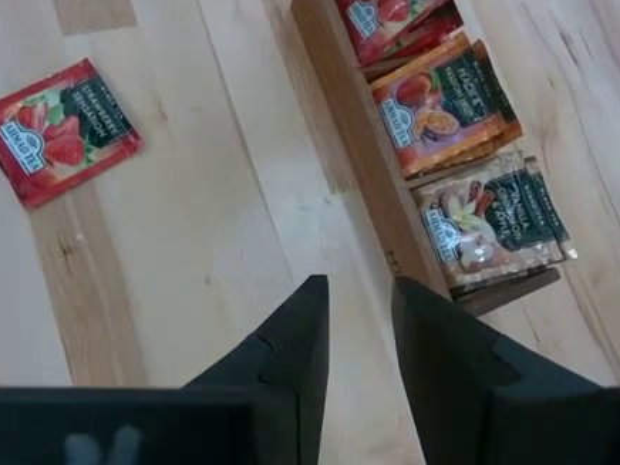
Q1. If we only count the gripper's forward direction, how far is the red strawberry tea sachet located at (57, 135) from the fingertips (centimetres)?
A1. 17.0 centimetres

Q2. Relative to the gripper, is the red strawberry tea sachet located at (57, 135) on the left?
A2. yep

